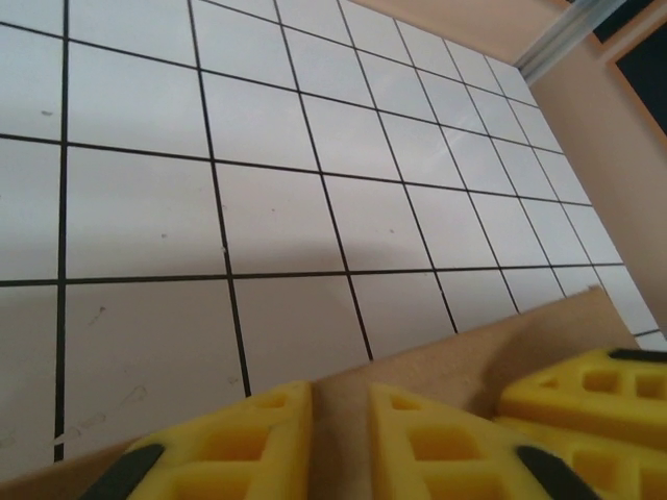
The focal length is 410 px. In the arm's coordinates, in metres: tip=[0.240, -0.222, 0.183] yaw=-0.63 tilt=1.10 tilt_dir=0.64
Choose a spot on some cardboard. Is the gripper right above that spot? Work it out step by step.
Cardboard: at (489, 349)
Going straight down, the gripper lands at: (175, 461)
Offset right in the image ≈ 0.068 m
Offset up in the image ≈ 0.027 m
Image right, in the arm's axes = (cos(yaw), sin(yaw)) = (cos(-0.63), sin(-0.63)) = (0.808, -0.589)
Image up, in the arm's axes = (-sin(yaw), cos(yaw)) = (0.589, 0.808)
Move = offset right × image right + offset up × image up = 0.068 × (0.808, -0.589) + 0.027 × (0.589, 0.808) = (0.071, -0.018) m
New position = tip + move = (0.240, -0.222) + (0.071, -0.018) = (0.311, -0.240) m
Length of the move = √(0.071² + (-0.018)²) = 0.073 m
Lined up (within 0.02 m)? 0.073 ≥ 0.02, so no
